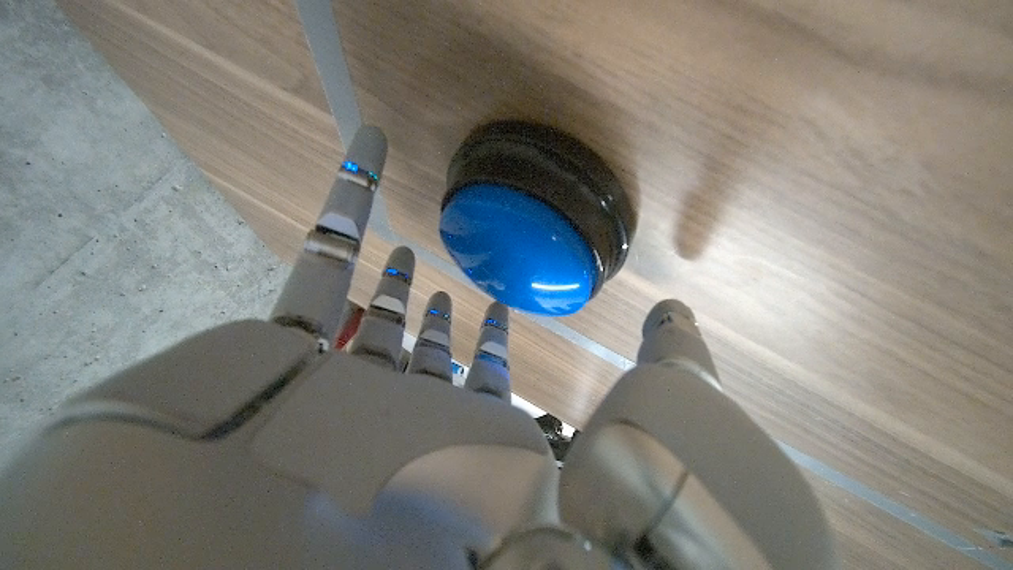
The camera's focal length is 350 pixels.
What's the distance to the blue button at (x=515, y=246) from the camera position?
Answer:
13.7cm
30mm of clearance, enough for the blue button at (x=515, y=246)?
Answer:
no
